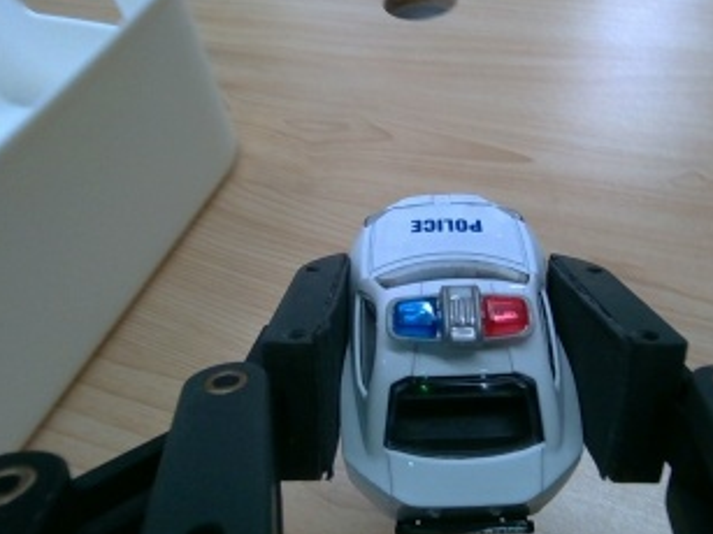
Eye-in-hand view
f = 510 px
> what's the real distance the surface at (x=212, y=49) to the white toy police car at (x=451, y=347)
31.6cm.
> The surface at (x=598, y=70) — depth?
26.5cm.
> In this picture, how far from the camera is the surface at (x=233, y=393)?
6.7cm.
